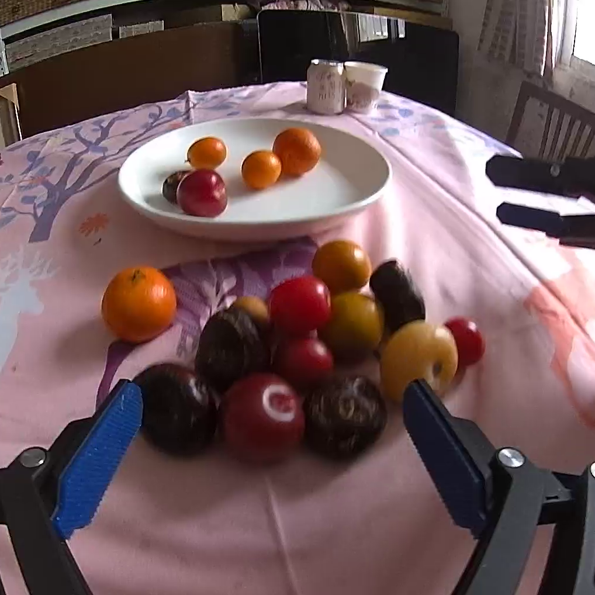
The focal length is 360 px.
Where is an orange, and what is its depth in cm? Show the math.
Position in the image: (138, 303)
Opposite edges: (121, 270), (155, 338)
Span in the image = √((155 − 121)² + (338 − 270)²) = 76 px
Real span ≈ 4.4 cm
Distance = focal length × real span / span in the image = 360 × 4.4 / 76 = 20.8 cm
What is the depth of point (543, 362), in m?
0.181
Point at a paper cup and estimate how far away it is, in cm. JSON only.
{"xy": [365, 86], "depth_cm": 51.4}
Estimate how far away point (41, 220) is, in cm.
31.7
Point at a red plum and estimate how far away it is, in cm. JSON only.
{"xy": [202, 192], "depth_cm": 26.5}
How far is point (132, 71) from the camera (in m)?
0.995
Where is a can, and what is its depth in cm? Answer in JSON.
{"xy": [327, 86], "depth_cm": 51.0}
